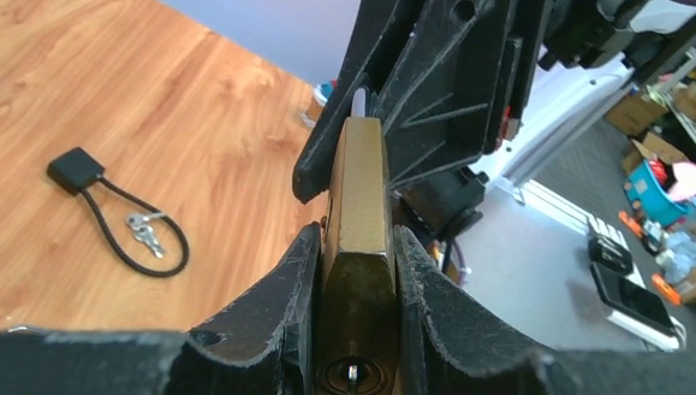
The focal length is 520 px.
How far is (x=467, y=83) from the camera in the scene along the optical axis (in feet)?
0.67

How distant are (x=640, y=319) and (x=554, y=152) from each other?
0.28 meters

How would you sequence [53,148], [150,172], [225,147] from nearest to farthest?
[53,148]
[150,172]
[225,147]

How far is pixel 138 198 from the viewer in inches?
18.55

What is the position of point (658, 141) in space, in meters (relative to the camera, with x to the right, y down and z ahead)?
(2.477, -0.447, 4.035)

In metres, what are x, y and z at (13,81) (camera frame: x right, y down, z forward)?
(-0.313, -0.109, 0.488)

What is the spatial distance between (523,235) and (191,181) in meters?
0.52

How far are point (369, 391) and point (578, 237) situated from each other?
2.928 ft

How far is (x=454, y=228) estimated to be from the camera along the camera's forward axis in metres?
0.53

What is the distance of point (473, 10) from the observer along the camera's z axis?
17.7cm

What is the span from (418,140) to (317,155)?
0.04 metres

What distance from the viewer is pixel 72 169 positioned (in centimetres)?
44.2

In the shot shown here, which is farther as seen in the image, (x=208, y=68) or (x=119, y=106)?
(x=208, y=68)

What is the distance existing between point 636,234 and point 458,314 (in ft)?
12.27

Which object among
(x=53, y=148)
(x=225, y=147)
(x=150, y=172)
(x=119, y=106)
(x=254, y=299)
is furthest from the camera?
(x=225, y=147)

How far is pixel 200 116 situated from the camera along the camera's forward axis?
59.3 cm

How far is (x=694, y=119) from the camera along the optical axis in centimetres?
424.8

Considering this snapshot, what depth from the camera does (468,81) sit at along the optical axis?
0.670 ft

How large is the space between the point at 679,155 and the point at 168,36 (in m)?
4.26

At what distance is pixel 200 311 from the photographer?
0.44m

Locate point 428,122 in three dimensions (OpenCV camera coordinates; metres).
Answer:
(0.030, -0.028, 0.193)

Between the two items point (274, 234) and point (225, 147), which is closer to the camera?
point (274, 234)

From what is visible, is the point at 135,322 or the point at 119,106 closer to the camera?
the point at 135,322
